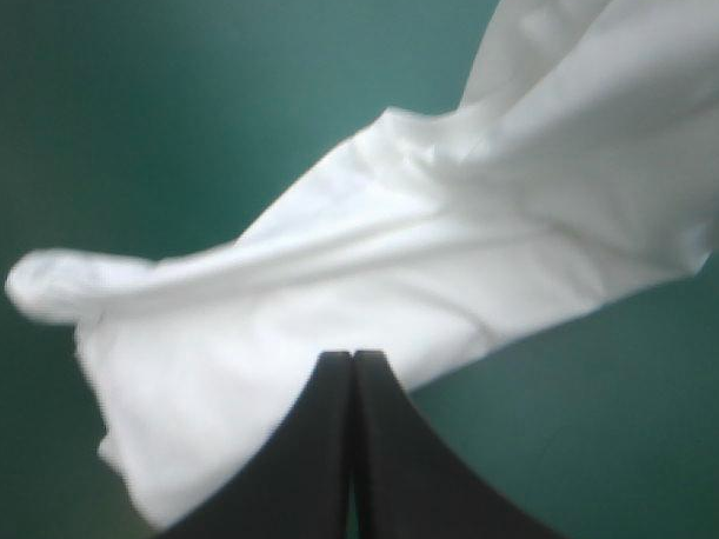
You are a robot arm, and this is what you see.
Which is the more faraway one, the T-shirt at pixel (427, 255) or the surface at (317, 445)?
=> Looks like the T-shirt at pixel (427, 255).
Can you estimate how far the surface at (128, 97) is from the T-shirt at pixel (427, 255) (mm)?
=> Best guess: 207 millimeters.
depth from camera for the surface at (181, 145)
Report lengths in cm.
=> Approximately 34.6 centimeters.
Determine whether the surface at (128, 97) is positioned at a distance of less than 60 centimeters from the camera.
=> Yep
